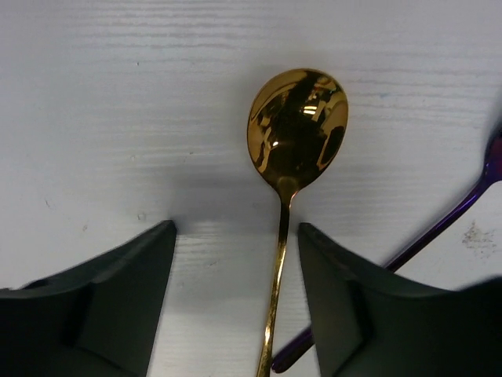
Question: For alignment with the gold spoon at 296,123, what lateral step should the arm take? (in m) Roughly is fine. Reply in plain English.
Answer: That's 0.02 m to the right.

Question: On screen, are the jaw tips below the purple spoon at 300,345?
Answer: No.

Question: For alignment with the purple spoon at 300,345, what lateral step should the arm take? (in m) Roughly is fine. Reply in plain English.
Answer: From here, 0.04 m to the right.

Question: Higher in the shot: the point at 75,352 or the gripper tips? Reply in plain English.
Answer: The gripper tips are higher in the shot.

